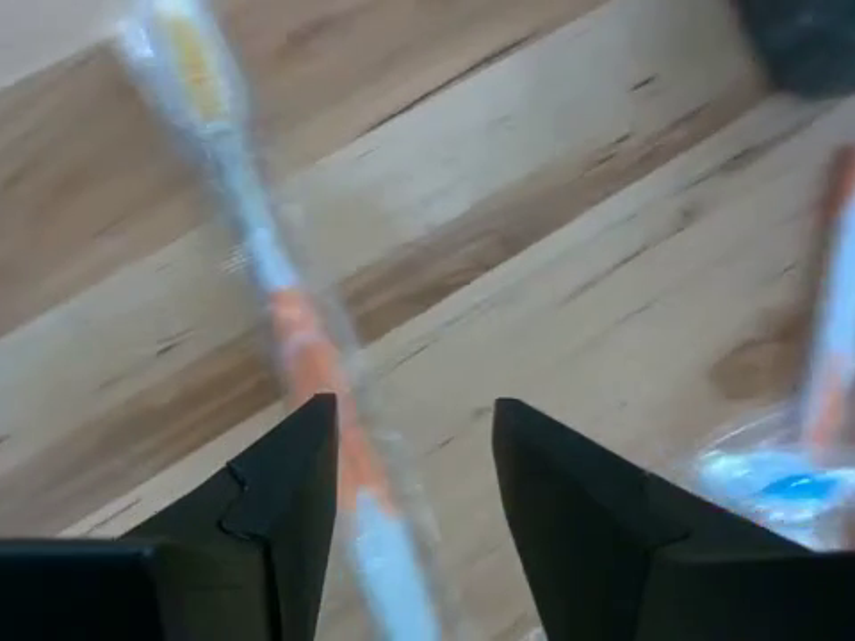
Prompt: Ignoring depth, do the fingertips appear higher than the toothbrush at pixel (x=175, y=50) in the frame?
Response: No.

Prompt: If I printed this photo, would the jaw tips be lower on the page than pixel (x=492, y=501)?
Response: No.

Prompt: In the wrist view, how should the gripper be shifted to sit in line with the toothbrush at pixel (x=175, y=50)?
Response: 5 cm left / 7 cm up.

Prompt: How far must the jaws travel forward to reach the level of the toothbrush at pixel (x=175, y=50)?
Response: 4 cm.

